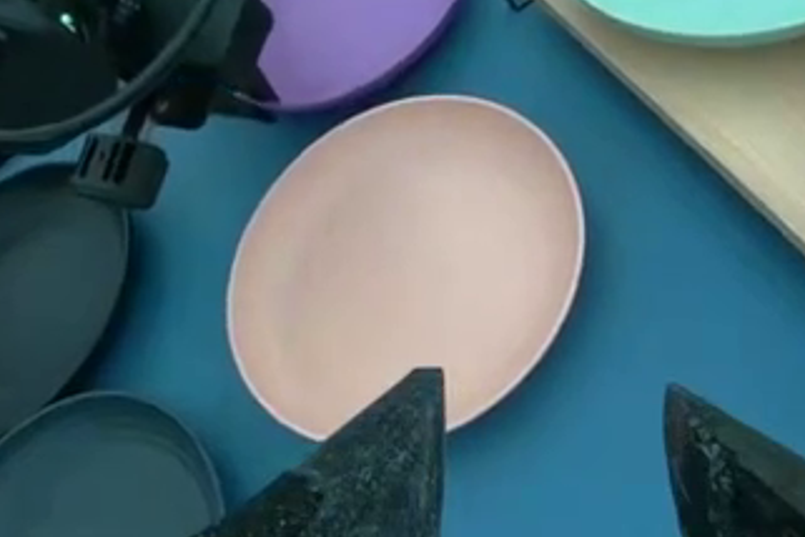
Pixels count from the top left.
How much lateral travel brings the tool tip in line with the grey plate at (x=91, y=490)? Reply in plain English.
Close to 20.8 cm left.
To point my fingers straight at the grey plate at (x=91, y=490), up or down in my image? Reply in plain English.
It has to go down to point at the grey plate at (x=91, y=490).
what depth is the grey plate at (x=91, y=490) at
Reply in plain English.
It's 42.8 cm away.
